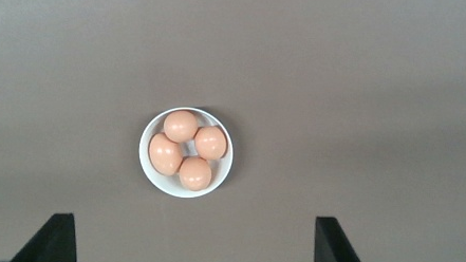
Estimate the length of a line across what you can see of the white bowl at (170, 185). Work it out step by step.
Real size ~ 12.1 cm
Edges: (140, 152), (233, 152)
Size in pixels = 233 - 140 = 93 px
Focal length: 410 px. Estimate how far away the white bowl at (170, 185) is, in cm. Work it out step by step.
Depth = focal length * real size / size in pixels = 410 * 12.1 / 93 = 53.3 cm
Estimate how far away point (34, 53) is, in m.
0.55
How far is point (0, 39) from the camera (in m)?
0.55
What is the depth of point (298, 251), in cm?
58.2
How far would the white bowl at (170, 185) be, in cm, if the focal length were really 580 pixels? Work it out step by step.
Depth = focal length * real size / size in pixels = 580 * 12.1 / 93 = 75.5 cm
